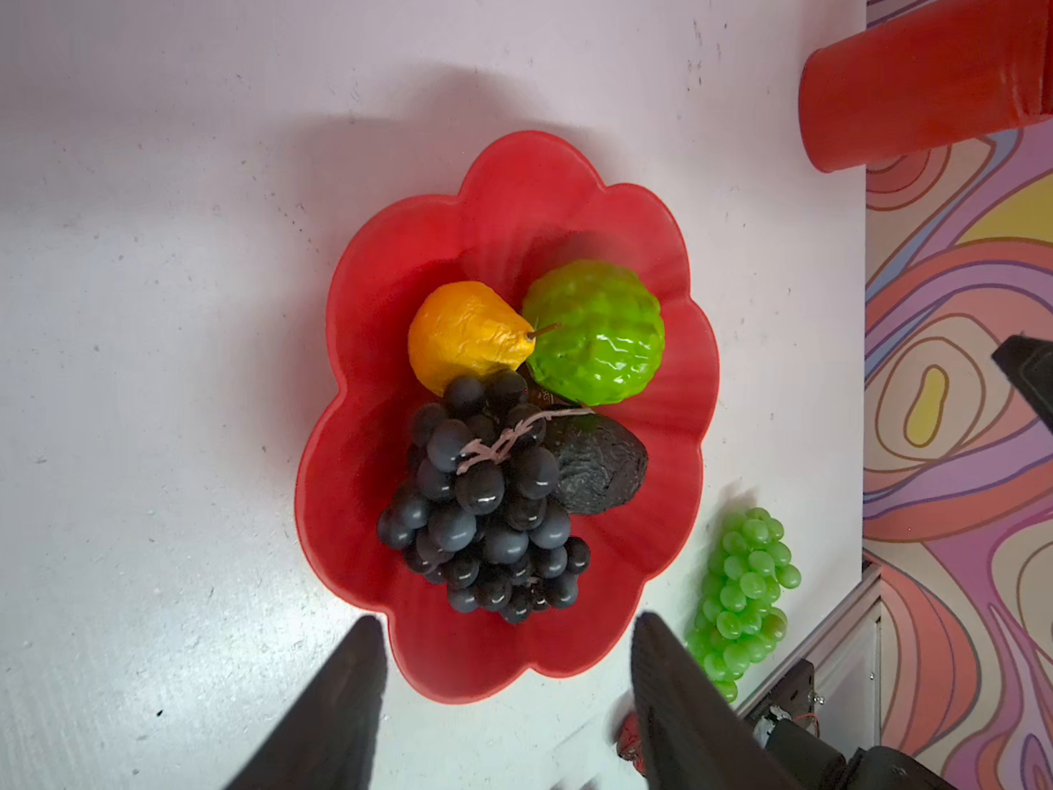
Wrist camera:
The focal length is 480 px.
**Relative to where the small yellow fruit near x=468, y=337 is in the frame, is the fruit bowl near x=535, y=212 up or down? Return JSON.**
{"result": "up"}

**If someone slid the fruit bowl near x=535, y=212 over to the bumpy lime-green ball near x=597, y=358, would it travel up or down in the frame? Return JSON.**
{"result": "down"}

**Is a finger opening of 11cm too small for the small yellow fruit near x=468, y=337? Return JSON.**
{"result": false}

